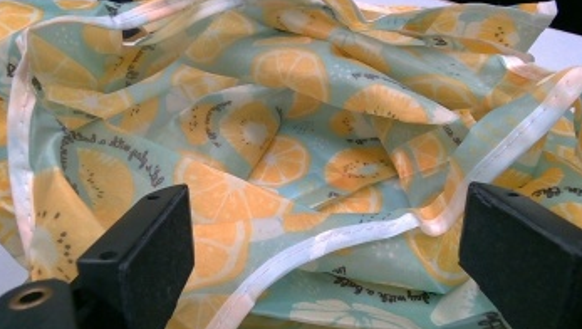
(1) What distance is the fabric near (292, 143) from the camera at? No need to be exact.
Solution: Approximately 22 cm.
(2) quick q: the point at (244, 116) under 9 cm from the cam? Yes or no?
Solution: No.
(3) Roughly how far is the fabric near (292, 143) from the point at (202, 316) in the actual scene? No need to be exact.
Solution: Approximately 13 cm.
